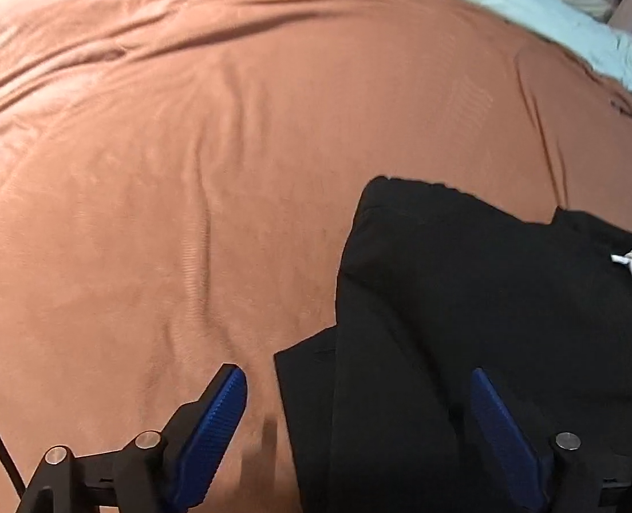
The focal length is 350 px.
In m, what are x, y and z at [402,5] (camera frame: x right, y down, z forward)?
(0.123, -0.402, 0.443)

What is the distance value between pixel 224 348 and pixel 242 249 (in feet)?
0.186

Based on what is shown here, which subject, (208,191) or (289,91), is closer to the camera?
(208,191)

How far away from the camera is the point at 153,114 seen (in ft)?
0.793

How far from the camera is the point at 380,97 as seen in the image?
293 millimetres

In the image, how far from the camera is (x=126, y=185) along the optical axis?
8.07 inches

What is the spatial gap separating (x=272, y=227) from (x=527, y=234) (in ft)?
0.548

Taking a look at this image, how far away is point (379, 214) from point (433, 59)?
0.280m

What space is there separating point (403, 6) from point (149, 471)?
2.001 ft

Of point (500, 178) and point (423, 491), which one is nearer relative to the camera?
point (423, 491)

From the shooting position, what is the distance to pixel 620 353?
0.163m

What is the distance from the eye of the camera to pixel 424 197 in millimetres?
218

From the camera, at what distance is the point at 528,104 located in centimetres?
35.1

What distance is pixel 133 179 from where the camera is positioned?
0.683 ft

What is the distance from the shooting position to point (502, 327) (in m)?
0.173

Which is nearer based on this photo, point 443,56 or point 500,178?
point 500,178

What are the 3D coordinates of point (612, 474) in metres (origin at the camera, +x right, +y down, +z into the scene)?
(0.061, 0.046, 0.043)

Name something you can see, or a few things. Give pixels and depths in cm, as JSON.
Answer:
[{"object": "orange bed", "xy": [152, 151], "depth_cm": 22.2}]
